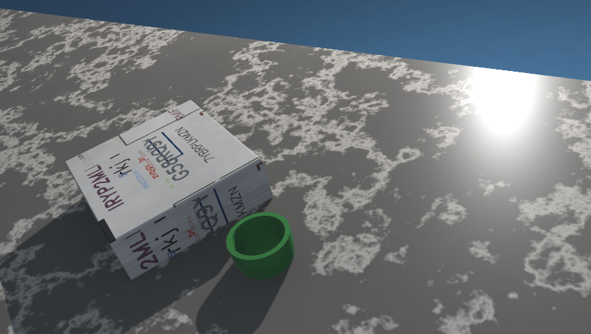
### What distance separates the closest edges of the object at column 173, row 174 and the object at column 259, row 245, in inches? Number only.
1

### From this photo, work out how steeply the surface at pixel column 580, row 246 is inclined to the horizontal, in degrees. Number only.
0

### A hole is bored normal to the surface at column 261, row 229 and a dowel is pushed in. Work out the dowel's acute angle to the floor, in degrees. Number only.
6

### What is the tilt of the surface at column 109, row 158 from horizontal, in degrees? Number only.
0

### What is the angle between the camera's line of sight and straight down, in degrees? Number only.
54

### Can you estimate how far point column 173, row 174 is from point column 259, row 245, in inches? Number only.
3

